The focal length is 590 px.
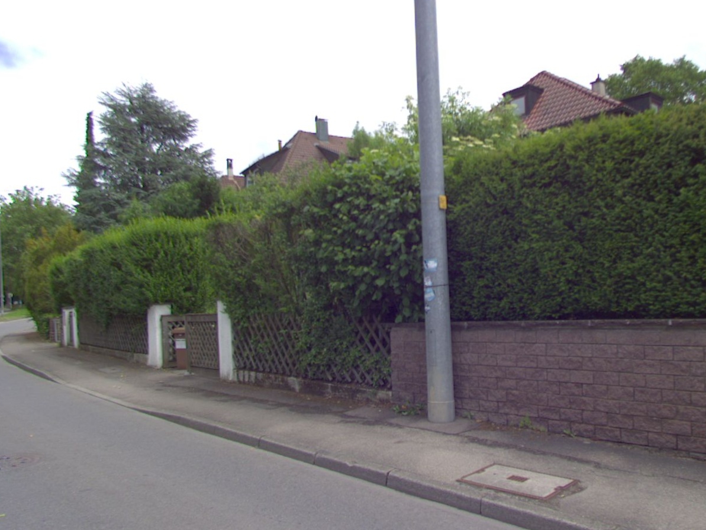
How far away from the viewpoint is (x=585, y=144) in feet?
18.5

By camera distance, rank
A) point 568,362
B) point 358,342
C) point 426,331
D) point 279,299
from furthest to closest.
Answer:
point 279,299
point 358,342
point 426,331
point 568,362

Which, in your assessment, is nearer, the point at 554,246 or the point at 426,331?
the point at 554,246

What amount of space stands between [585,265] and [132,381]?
8.68 meters

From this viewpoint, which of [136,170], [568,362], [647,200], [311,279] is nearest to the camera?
[647,200]

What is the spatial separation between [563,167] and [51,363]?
13204 mm

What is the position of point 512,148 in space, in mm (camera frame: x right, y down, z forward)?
(1733, -1222, 6314)

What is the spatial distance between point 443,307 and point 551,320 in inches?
48.8

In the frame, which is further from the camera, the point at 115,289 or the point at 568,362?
the point at 115,289

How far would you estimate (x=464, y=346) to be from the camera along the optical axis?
6.63 m

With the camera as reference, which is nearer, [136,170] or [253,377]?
[253,377]

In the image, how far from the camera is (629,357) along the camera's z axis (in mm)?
5194

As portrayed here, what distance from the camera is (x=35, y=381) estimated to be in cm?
1234

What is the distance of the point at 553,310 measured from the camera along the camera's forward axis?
18.9 ft

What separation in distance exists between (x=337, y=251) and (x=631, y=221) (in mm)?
3930

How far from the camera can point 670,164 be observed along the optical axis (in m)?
5.08

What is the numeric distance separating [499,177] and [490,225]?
1.71 ft

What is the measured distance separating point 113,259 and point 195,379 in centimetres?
588

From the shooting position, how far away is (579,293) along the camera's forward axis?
5.80 m

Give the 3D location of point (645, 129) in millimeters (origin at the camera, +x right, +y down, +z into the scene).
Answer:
(2689, -1216, 5250)

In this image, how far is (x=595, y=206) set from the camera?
551 centimetres

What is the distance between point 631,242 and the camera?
17.4ft

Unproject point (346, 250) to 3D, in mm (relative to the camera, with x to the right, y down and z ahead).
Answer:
(-69, -176, 7786)
